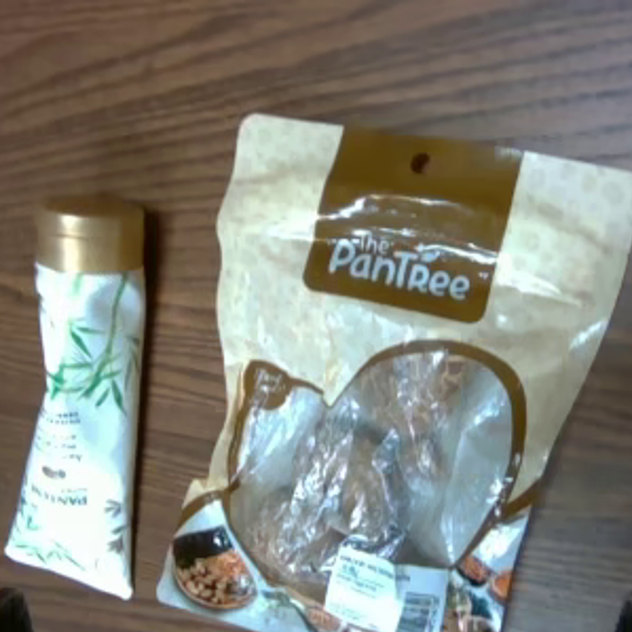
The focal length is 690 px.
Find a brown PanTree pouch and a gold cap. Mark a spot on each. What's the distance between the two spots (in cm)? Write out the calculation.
Brown PanTree pouch: pixel (425, 250), depth ≈ 25.6 cm
Gold cap: pixel (87, 225), depth ≈ 29.3 cm
Difference across the image ≈ 14.0 cm
Depth difference = 29.3 - 25.6 = 3.7 cm
Total distance = sqrt(difference across the image^2 + depth difference^2) = sqrt(14.0^2 + 3.7^2) = 14.5 cm
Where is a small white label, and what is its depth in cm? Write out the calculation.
Position in the image: (389, 599)
Edge pixels: (330, 585), (442, 611)
Apparent span = sqrt((442 - 330)^2 + (611 - 585)^2) = 115 px
Physical span ≈ 4.7 cm
Depth = focal length * physical span / apparent span = 690 * 4.7 / 115 = 28.2 cm
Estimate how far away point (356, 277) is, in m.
0.261
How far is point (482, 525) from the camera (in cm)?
27.3
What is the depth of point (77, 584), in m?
0.402
